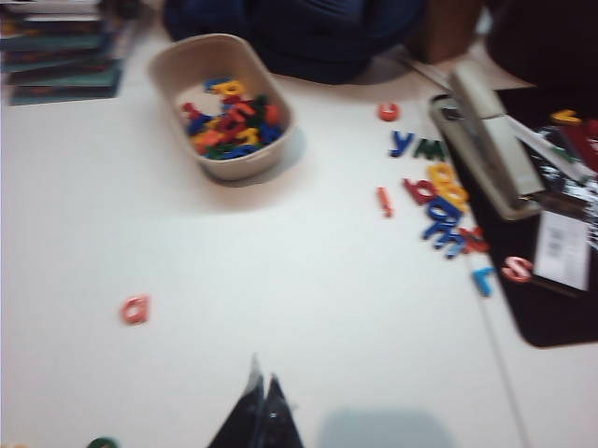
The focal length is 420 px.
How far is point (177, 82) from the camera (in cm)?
48.1
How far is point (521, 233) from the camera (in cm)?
38.4
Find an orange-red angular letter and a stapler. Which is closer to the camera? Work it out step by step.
Orange-red angular letter: at (135, 309), depth ≈ 35.6 cm
Stapler: at (486, 140), depth ≈ 39.6 cm
Comparison: 35.6 < 39.6
Answer: orange-red angular letter
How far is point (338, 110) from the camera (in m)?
0.48
